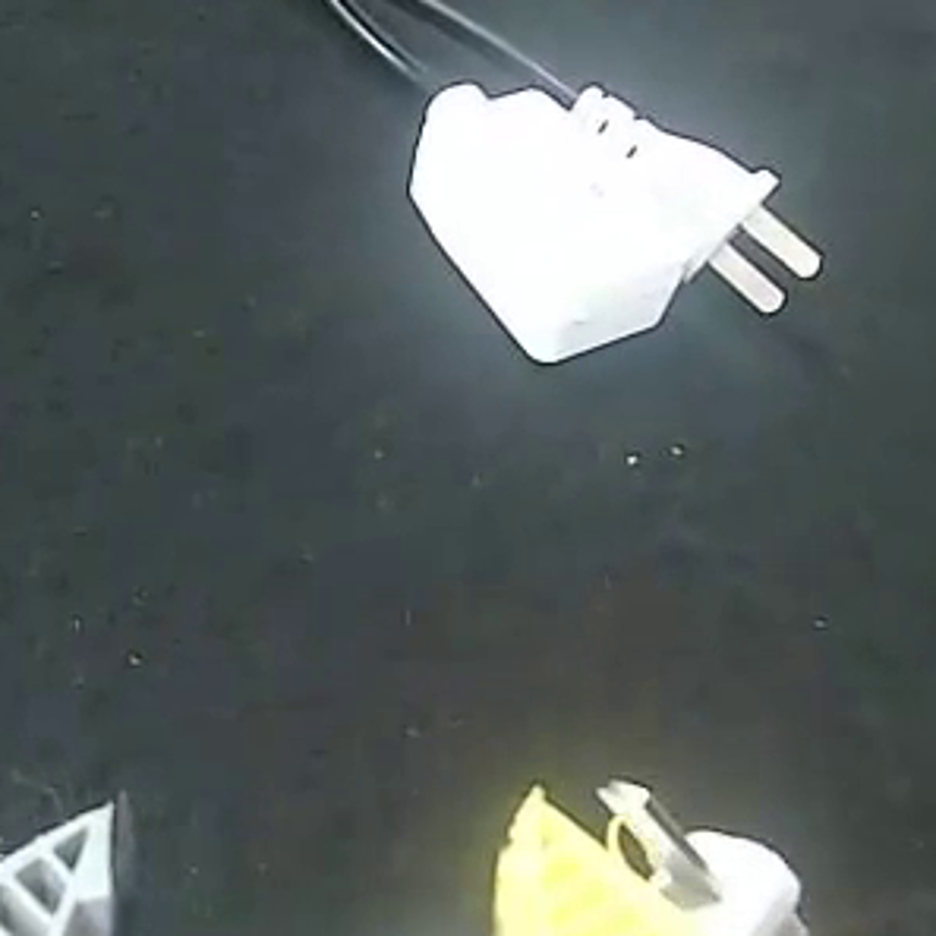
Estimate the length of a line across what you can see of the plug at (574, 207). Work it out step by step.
Real size ≈ 5.5 cm
Endpoints: (440, 238), (744, 170)
Size in the image = √((744 - 440)² + (238 - 170)²) = 312 px
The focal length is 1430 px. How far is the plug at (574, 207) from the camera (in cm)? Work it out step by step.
Depth = focal length · real size / size in the image = 1430 · 5.5 / 312 = 25.2 cm
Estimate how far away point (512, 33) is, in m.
0.301
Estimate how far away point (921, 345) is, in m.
0.273
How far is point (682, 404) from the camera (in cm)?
25.7
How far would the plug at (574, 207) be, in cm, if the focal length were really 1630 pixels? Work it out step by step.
Depth = focal length · real size / size in the image = 1630 · 5.5 / 312 = 28.7 cm
